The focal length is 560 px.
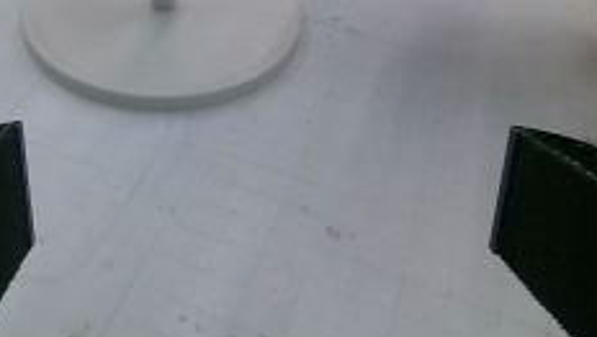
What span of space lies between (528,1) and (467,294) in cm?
30.8

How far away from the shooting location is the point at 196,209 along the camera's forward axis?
0.310 m

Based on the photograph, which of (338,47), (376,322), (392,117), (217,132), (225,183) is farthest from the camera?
(338,47)

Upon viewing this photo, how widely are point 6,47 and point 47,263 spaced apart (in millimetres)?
179

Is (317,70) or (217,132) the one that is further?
(317,70)

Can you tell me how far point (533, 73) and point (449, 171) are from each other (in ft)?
0.441

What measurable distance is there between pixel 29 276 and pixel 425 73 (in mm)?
299

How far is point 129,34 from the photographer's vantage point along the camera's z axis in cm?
37.7

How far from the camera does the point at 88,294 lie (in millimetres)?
267

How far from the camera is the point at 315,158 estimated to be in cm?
34.9

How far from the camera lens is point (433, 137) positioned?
14.90 inches

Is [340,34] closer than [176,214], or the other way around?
[176,214]

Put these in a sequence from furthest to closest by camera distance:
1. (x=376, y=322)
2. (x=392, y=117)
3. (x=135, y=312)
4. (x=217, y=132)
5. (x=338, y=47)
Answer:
(x=338, y=47) > (x=392, y=117) > (x=217, y=132) > (x=376, y=322) > (x=135, y=312)

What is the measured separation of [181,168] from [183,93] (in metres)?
0.052

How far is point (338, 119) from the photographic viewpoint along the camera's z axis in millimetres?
375

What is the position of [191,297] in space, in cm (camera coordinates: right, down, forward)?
(-5.4, 6.4, 27.7)

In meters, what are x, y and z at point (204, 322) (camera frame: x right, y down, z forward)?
(-0.046, 0.074, 0.271)

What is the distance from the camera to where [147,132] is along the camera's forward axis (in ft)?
1.108

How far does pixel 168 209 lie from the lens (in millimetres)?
306

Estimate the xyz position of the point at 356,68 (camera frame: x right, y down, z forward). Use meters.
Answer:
(0.040, -0.073, 0.411)

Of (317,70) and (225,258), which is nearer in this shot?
(225,258)

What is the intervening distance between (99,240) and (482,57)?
313mm

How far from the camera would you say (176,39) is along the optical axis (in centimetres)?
38.1
